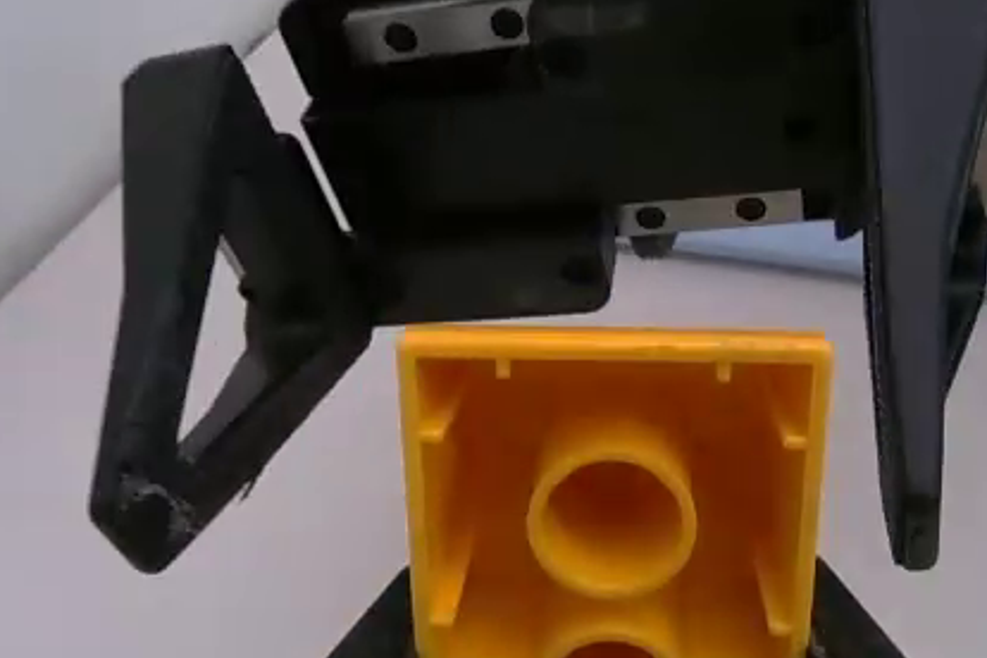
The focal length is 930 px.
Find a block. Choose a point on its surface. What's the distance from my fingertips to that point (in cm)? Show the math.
Where the fingertips would meet: pixel (621, 611), depth ≈ 9.5 cm
Block: pixel (613, 485), depth ≈ 8.2 cm
Forward = object depth - fingertip depth = 8.2 - 9.5 = -1.3 cm
Right of the fingertips ≈ -0.1 cm
Down from the fingertips ≈ -1.6 cm
Straight-line distance = sqrt(forward^2 + right^2 + down^2) = sqrt((-1.3)^2 + (-0.1)^2 + (-1.6)^2) = 2.1 cm
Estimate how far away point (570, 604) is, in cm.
7.7
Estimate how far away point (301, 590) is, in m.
0.352
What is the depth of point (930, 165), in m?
0.113
